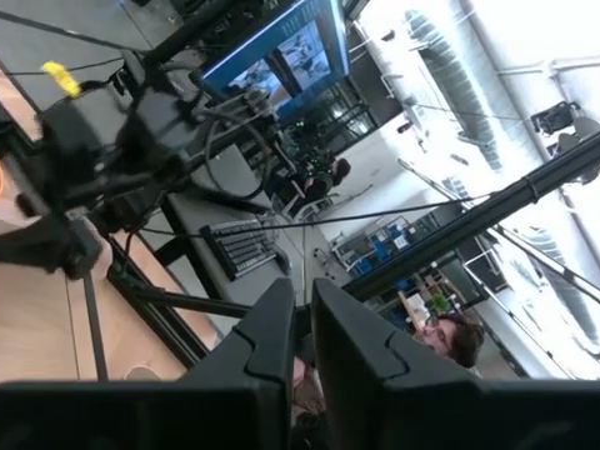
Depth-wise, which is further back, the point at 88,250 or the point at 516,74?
The point at 516,74
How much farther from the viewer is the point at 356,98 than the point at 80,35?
5.3 ft
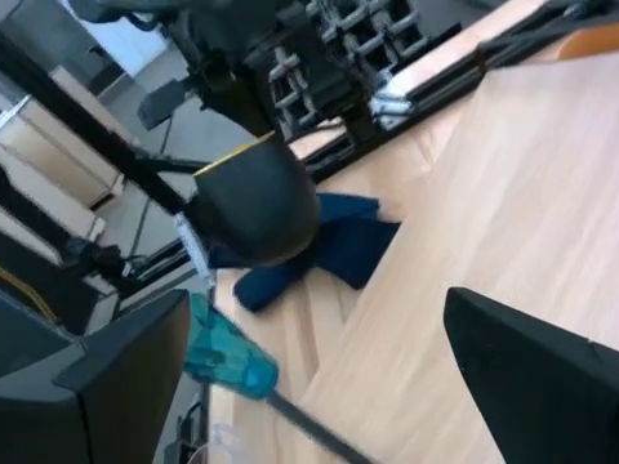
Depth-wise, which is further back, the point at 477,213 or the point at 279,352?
The point at 279,352
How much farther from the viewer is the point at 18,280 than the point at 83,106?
5.4 ft
